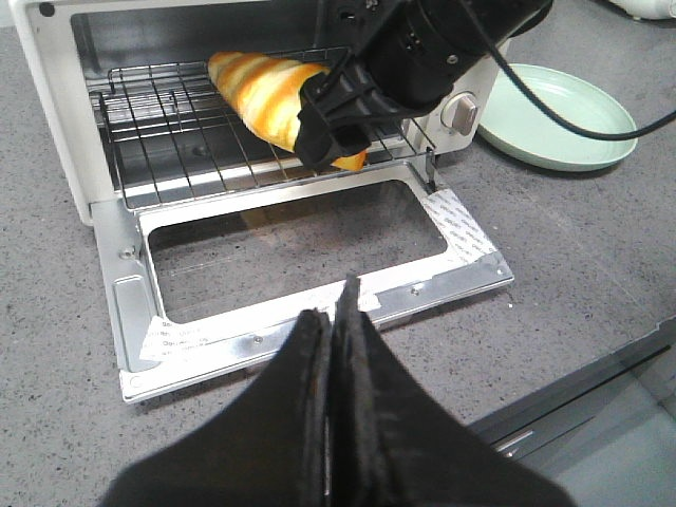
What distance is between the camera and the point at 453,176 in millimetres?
530

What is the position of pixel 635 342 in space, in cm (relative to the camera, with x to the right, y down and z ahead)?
(23.5, 8.9, 41.4)

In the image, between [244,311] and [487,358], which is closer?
[244,311]

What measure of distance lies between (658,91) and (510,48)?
20.4 cm

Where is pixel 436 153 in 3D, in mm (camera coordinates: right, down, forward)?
(95, -74, 505)

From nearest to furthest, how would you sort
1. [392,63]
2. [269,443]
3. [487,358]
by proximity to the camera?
1. [269,443]
2. [392,63]
3. [487,358]

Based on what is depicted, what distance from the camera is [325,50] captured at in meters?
0.558

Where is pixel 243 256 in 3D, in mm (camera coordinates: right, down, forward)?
(-78, 21, 425)

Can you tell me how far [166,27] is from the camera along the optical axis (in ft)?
1.620

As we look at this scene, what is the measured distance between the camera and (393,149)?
48.4 centimetres

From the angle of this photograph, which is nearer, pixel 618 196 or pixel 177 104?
pixel 177 104

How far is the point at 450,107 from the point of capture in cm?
46.0

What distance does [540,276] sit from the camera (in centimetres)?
44.8

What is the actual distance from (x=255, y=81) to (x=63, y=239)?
0.649 ft

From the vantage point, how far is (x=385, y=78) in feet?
1.004

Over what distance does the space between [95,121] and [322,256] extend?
19.6 cm

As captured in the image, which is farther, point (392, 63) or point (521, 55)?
point (521, 55)

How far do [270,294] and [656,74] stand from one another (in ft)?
2.176

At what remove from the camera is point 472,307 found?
1.365 ft

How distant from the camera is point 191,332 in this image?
33.3 centimetres

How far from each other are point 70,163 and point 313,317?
294 millimetres

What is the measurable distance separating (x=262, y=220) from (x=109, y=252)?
134 millimetres

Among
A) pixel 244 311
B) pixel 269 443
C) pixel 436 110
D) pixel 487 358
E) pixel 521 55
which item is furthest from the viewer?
pixel 521 55
